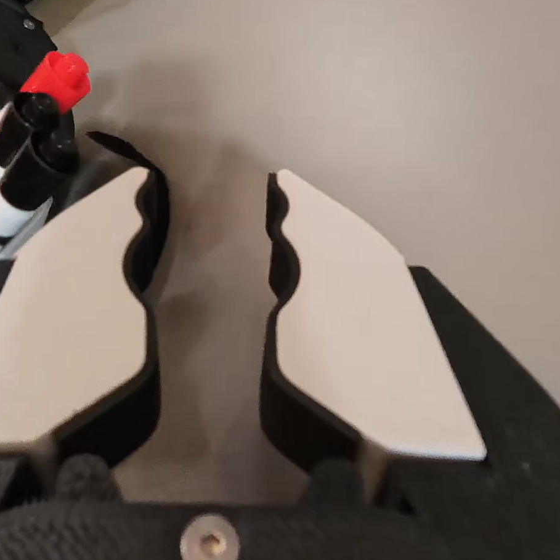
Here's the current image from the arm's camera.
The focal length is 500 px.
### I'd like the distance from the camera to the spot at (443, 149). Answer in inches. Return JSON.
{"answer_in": 7.2}

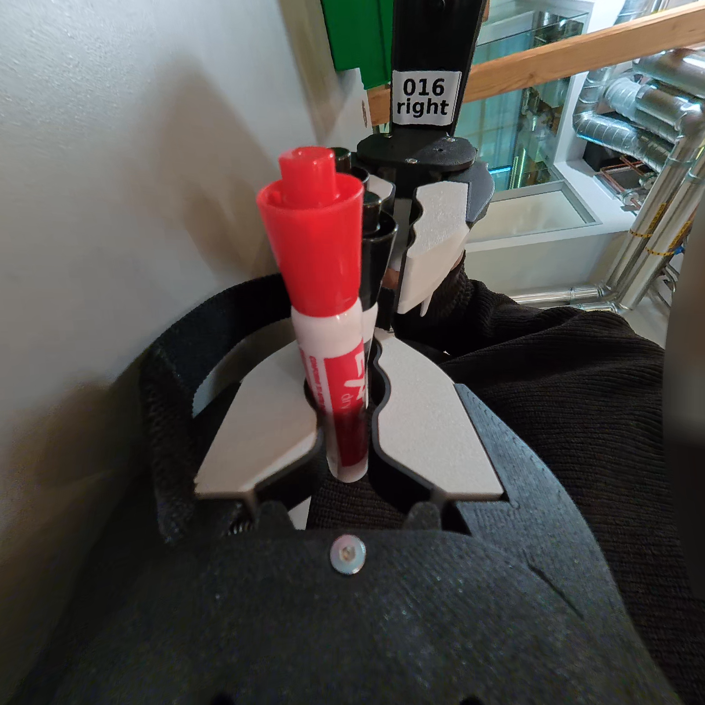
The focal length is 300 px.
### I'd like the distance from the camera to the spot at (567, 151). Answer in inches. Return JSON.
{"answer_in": 137.5}

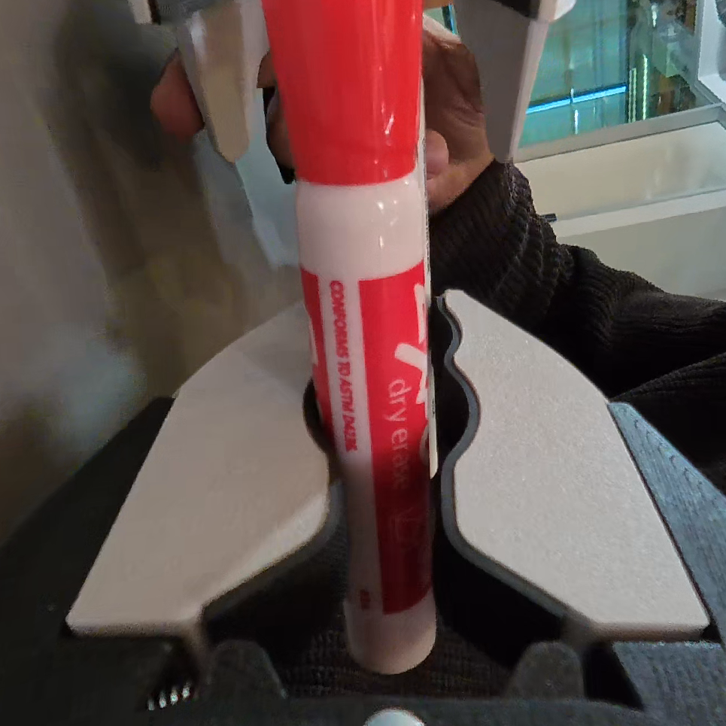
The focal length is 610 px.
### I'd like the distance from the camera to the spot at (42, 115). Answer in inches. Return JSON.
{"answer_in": 5.3}

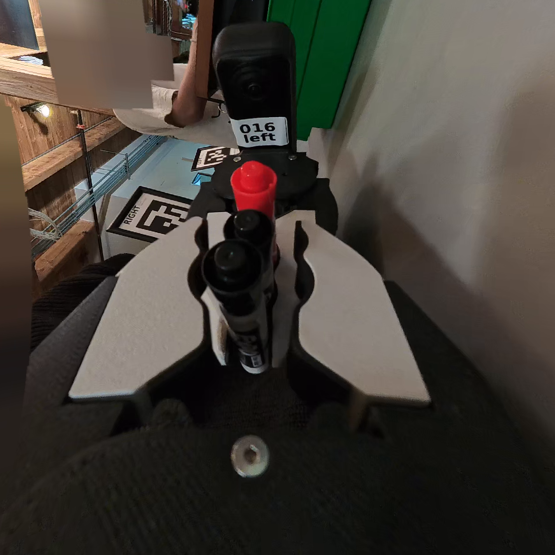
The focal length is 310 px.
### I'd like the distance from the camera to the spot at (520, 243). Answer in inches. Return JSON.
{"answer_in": 3.7}

